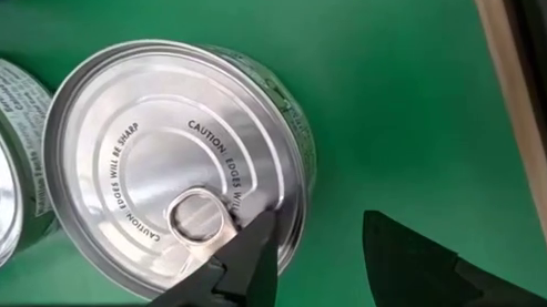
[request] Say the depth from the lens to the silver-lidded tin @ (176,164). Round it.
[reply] 0.11 m
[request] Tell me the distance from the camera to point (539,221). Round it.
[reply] 0.12 m
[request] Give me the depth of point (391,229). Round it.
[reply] 0.09 m
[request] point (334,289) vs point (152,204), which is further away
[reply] point (334,289)
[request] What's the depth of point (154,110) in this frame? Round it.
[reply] 0.11 m
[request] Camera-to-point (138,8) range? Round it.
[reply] 0.13 m
